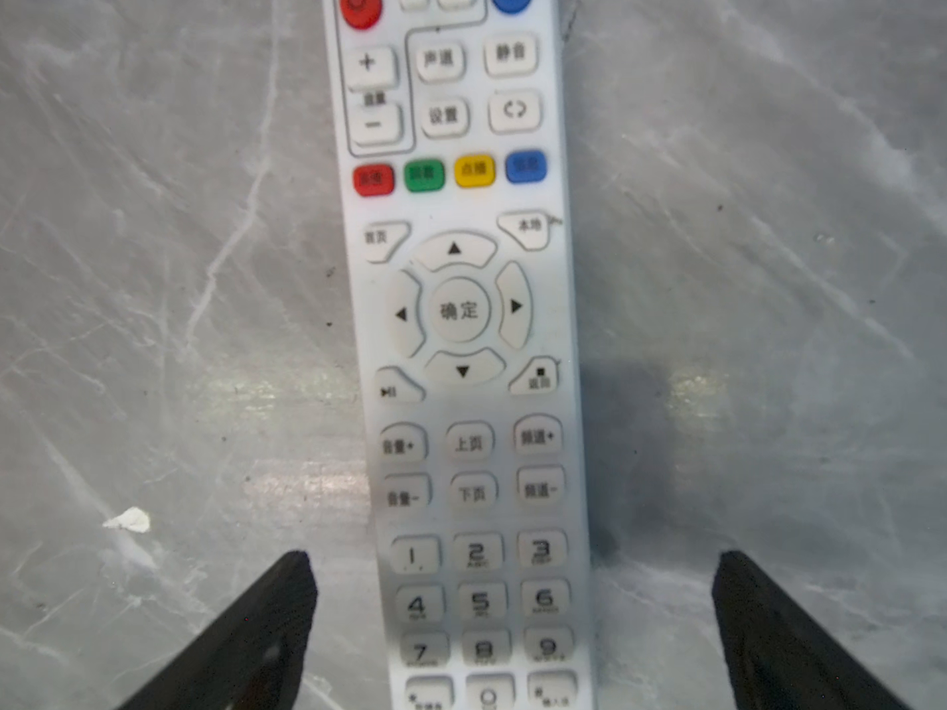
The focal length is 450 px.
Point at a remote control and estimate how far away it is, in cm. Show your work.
Pixel: (440, 12)
Edge pixels: (357, 344), (574, 325)
Apparent size = sqrt((574 - 357)^2 + (344 - 325)^2) = 218 px
Real size ≈ 4.7 cm
Distance = focal length * real size / apparent size = 450 * 4.7 / 218 = 9.7 cm
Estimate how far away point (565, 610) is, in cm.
9.9
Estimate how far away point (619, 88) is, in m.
0.107
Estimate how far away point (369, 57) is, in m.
0.091
